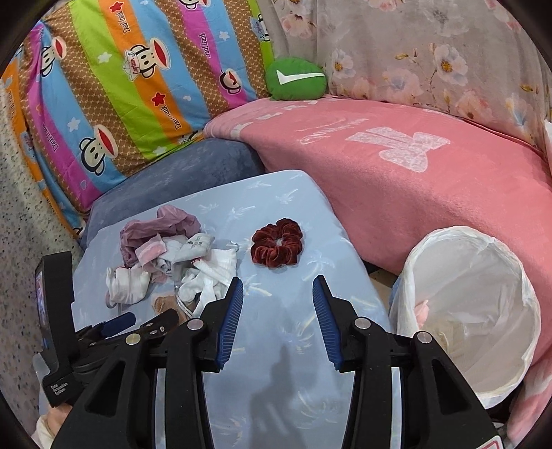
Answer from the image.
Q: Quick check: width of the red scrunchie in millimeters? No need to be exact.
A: 67 millimeters
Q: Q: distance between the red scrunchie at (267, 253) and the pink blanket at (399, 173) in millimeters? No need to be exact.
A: 275 millimeters
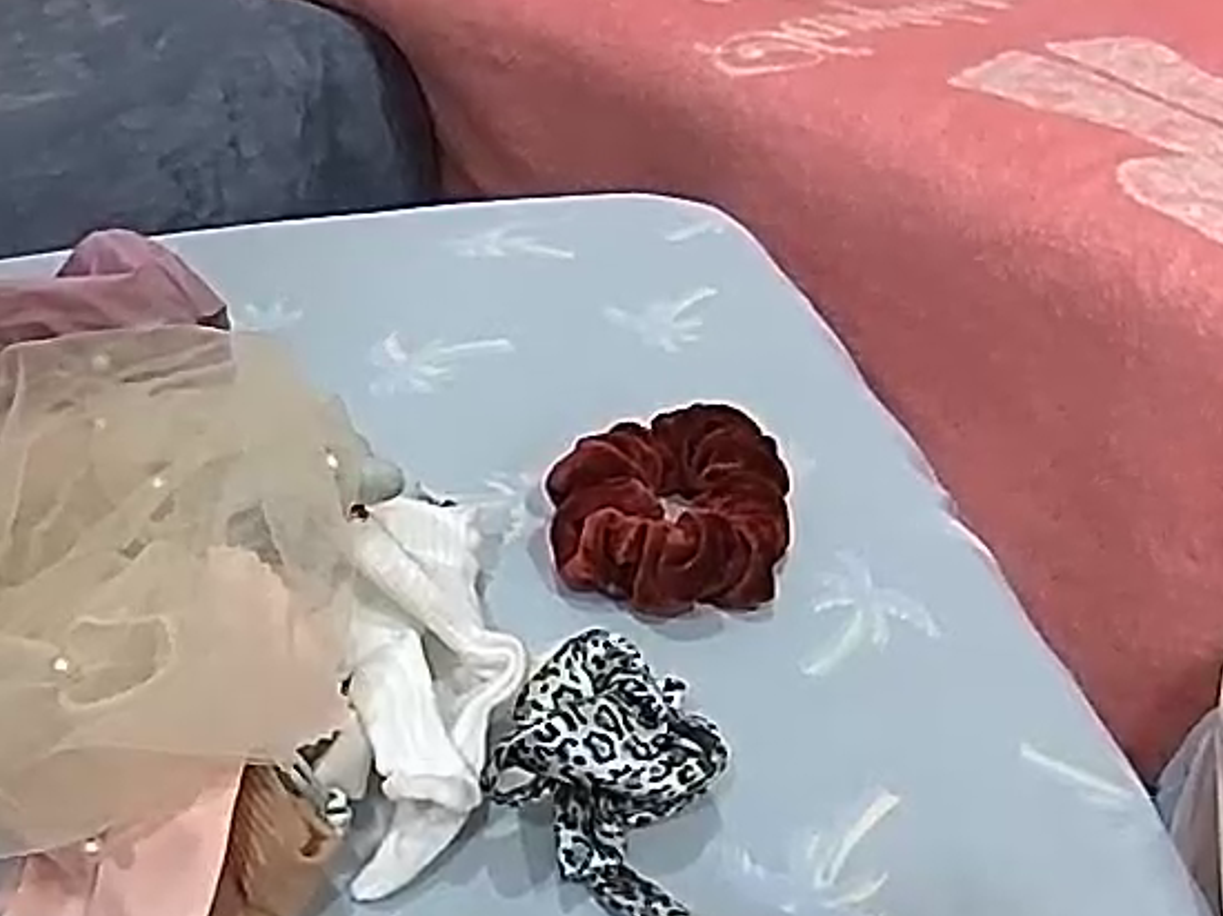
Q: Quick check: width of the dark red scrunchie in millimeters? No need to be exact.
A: 70 millimeters
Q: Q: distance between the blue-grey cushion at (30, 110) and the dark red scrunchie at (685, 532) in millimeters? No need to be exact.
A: 591 millimeters
